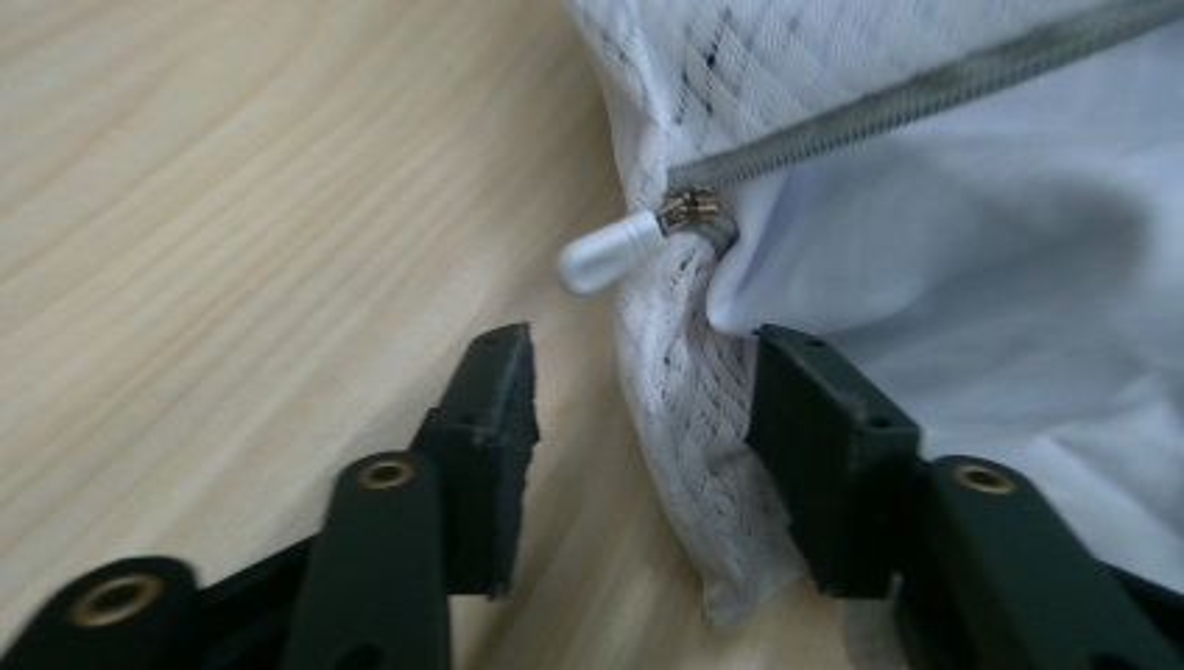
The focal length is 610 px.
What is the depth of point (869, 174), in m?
0.10
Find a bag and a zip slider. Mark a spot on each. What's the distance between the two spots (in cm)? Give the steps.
Bag: pixel (942, 255), depth ≈ 9.9 cm
Zip slider: pixel (598, 258), depth ≈ 9.4 cm
Difference across the image ≈ 5.7 cm
Depth difference = 9.9 − 9.4 = 0.5 cm
Total distance = √(difference across the image² + depth difference²) = √(5.7² + 0.5²) = 5.7 cm
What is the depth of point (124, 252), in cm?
13.0
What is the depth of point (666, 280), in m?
0.10
